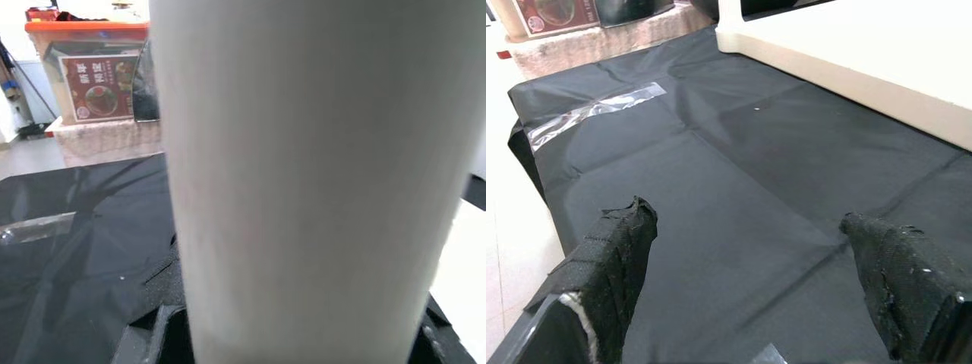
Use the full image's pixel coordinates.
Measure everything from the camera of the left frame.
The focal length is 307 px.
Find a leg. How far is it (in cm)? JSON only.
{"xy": [303, 174], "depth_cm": 4.6}
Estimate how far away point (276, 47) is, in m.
0.041
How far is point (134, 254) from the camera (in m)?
0.349
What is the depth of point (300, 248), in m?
0.051
